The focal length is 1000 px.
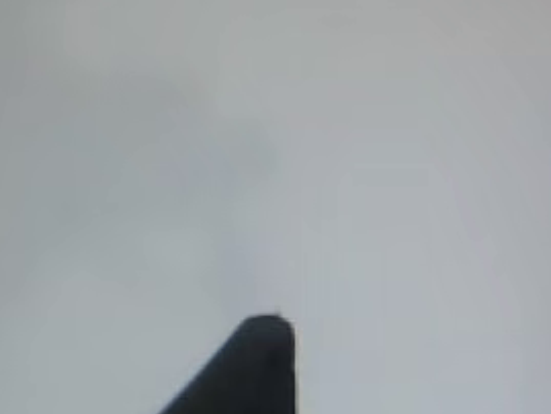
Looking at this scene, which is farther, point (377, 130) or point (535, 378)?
point (377, 130)

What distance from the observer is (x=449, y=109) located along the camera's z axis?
0.41m

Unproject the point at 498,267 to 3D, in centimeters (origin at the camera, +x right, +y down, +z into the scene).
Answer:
(8.9, 2.5, 40.1)

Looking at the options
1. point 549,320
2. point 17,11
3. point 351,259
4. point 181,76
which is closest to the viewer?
point 549,320

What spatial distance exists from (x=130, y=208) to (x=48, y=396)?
0.284ft

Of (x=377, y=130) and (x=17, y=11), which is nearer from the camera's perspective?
(x=377, y=130)

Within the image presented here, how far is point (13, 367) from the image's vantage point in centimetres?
46.9

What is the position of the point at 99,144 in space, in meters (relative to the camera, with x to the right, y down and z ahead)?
(-0.078, -0.029, 0.467)

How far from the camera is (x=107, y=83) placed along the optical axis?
469 mm

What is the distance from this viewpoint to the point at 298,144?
435 mm

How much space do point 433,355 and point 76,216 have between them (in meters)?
0.17

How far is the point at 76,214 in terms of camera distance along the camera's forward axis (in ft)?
1.53

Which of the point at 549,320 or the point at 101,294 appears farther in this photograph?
the point at 101,294

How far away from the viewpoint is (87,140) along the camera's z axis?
469mm

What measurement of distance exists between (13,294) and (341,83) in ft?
0.57

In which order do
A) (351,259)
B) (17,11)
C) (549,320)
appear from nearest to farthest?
(549,320) → (351,259) → (17,11)

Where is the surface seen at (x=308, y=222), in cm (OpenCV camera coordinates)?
(1.4, 0.7, 43.0)

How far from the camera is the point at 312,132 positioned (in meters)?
0.43

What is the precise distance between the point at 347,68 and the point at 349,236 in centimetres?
7.2

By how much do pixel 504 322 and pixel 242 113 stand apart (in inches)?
5.69

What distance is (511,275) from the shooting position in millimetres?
399

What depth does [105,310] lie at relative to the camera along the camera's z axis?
0.46 metres

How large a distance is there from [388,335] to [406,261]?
3.1cm
